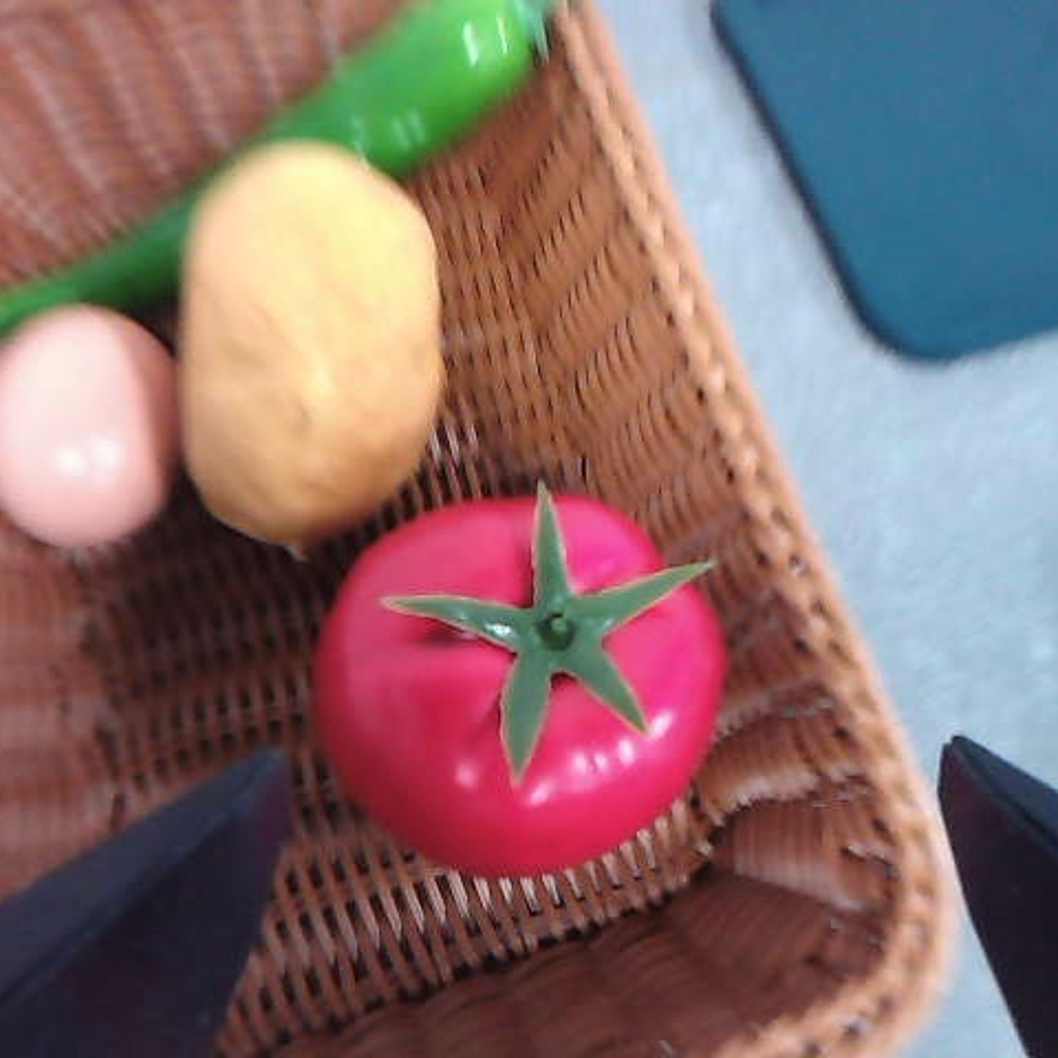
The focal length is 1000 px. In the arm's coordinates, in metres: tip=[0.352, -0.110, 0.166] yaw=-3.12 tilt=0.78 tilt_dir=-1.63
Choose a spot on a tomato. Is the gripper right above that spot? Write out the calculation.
Tomato: at (521, 682)
Spot straight below the gripper: (594, 842)
Offset right in the image ~ -0.014 m
Offset up in the image ~ 0.026 m
Image right, in the arm's axes = (cos(yaw), sin(yaw)) = (cos(-3.12), sin(-3.12)) = (-1.000, -0.022)
Image up, in the arm's axes = (-sin(yaw), cos(yaw)) = (0.022, -1.000)
Move = offset right * image right + offset up * image up = -0.014 * (-1.000, -0.022) + 0.026 * (0.022, -1.000) = (0.015, -0.026) m
New position = tip + move = (0.352, -0.110) + (0.015, -0.026) = (0.367, -0.136) m
Length of the move = sqrt(0.015**2 + (-0.026)**2) = 0.030 m
Lined up (within 0.02 m)? 0.030 >= 0.02, so no
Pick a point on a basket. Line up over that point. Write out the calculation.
Basket: at (770, 920)
Spot straight below the gripper: (594, 842)
Offset right in the image ~ 0.040 m
Offset up in the image ~ -0.012 m
Image right, in the arm's axes = (cos(yaw), sin(yaw)) = (cos(-3.12), sin(-3.12)) = (-1.000, -0.022)
Image up, in the arm's axes = (-sin(yaw), cos(yaw)) = (0.022, -1.000)
Move = offset right * image right + offset up * image up = 0.040 * (-1.000, -0.022) + (-0.012) * (0.022, -1.000) = (-0.040, 0.011) m
New position = tip + move = (0.352, -0.110) + (-0.040, 0.011) = (0.312, -0.099) m
Length of the move = sqrt((-0.040)**2 + 0.011**2) = 0.041 m
Lined up already (within 0.02 m)? 0.041 >= 0.02, so no
